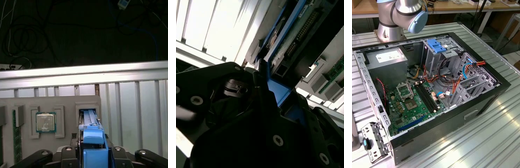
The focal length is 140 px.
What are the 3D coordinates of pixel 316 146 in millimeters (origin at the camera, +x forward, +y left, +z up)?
(73, -30, -33)

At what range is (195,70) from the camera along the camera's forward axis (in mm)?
87

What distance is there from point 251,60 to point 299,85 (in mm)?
112

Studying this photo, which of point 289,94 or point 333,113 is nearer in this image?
point 289,94

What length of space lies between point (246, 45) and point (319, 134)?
20.7cm

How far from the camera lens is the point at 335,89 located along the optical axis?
271mm

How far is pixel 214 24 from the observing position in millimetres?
236

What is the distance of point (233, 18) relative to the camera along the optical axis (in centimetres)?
23.0

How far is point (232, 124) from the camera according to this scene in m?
0.07

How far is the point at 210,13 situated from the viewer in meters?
0.23

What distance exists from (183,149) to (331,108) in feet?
1.09

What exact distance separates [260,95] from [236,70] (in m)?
0.03

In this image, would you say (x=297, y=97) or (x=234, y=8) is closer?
(x=297, y=97)

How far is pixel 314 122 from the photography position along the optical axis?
93 millimetres

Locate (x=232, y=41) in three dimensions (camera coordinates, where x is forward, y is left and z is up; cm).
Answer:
(25.0, 5.0, 7.8)

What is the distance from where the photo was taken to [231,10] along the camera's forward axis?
225mm

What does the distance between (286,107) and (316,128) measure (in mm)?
41

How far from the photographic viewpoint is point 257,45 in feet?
0.80

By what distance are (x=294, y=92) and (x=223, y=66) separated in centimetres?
6.9

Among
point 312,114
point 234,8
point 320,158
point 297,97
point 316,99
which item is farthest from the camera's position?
point 316,99

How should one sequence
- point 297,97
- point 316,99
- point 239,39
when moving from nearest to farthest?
1. point 297,97
2. point 239,39
3. point 316,99

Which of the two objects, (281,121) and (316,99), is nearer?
(281,121)

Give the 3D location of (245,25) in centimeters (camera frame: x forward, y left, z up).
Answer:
(23.6, 2.4, 10.0)
